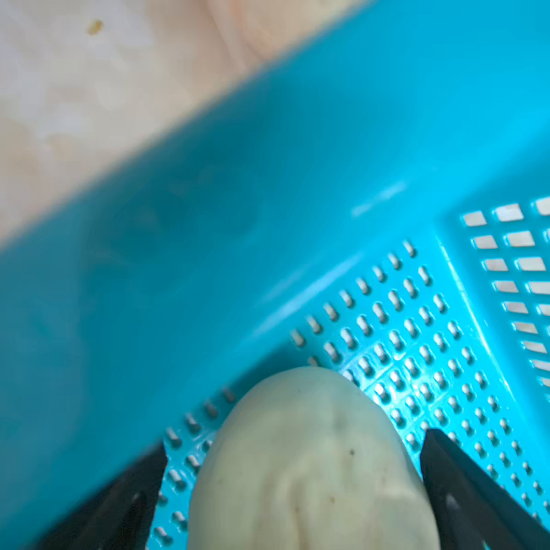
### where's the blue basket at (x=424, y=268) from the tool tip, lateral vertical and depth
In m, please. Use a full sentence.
Seen from the gripper's frame, the fingertips reach the blue basket at (x=424, y=268) by moving 0.060 m right, 0.024 m up and 0.064 m forward.

